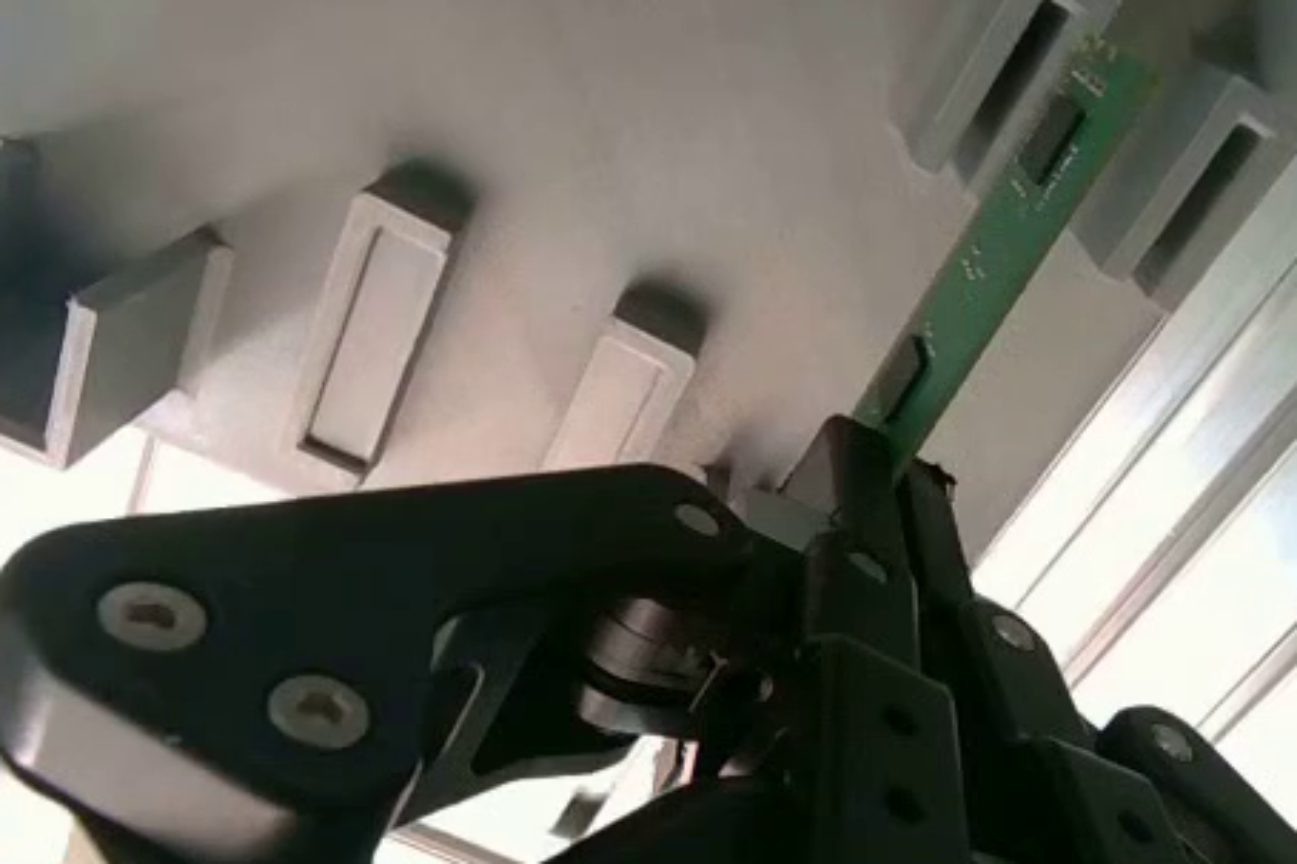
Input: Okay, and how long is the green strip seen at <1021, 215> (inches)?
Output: 2.3
